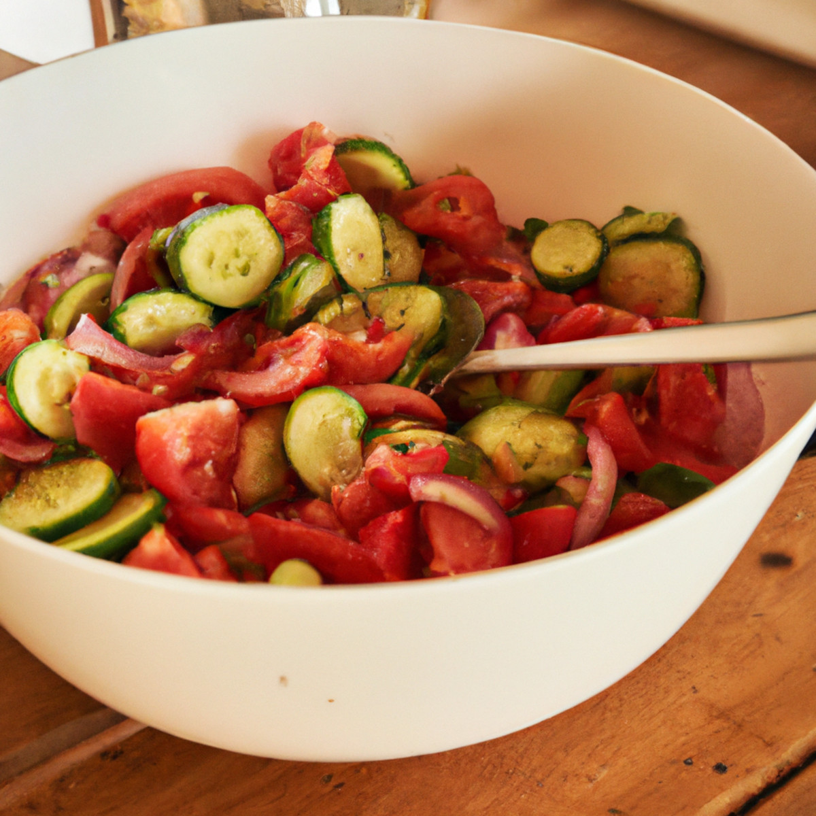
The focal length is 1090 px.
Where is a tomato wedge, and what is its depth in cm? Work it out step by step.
Pixel: (179, 198)
Edge pixels: (97, 219), (257, 182)
Size in pixels = sqrt((257 - 97)^2 + (219 - 182)^2) = 164 px
Physical size ≈ 6.2 cm
Depth = focal length * physical size / size in pixels = 1090 * 6.2 / 164 = 41.2 cm
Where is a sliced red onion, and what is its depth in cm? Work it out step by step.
Pixel: (596, 490)
Edge pixels: (584, 546), (602, 435)
Size in pixels = sqrt((602 - 584)^2 + (546 - 435)^2) = 112 px
Physical size ≈ 3.5 cm
Depth = focal length * physical size / size in pixels = 1090 * 3.5 / 112 = 34.1 cm
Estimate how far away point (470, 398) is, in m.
0.39
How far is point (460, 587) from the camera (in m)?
0.25
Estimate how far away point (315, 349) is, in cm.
36.6
